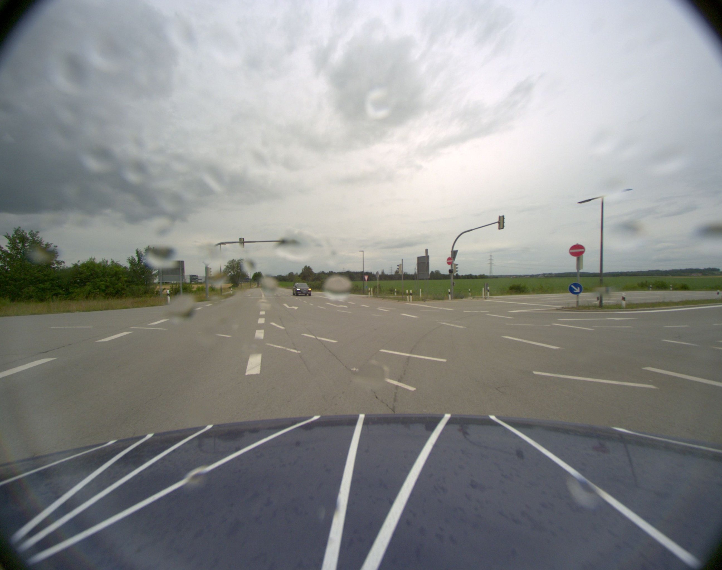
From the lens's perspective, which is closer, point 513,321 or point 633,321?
point 513,321

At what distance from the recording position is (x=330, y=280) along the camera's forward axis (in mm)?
63559

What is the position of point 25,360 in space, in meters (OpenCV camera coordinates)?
(-7.38, 1.58, 5.55)

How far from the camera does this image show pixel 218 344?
695 cm

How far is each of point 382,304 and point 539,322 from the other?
34.3ft

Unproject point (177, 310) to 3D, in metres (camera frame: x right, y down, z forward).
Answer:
(-11.53, 1.40, 15.76)

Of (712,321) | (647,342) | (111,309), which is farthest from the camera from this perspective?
(111,309)

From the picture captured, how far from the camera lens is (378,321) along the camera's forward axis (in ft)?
35.5

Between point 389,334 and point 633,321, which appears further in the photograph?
point 633,321

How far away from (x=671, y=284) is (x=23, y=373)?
82.1 m

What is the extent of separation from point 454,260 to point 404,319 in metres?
14.5

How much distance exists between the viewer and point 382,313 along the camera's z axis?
46.2ft

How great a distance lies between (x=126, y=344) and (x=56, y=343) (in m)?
2.14

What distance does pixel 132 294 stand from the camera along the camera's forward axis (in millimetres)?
26882

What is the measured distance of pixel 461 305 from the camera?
62.6ft

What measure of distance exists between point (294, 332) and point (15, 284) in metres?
28.7

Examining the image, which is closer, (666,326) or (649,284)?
(666,326)

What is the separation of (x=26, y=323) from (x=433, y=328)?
17268 mm

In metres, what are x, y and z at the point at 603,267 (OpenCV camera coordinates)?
(15.14, -1.26, 15.90)

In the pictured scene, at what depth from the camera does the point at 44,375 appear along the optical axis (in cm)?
465

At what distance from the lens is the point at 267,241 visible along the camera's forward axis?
86.8 feet

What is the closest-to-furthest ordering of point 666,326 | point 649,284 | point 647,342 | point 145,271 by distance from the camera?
point 647,342 → point 666,326 → point 145,271 → point 649,284

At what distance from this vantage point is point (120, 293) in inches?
1032
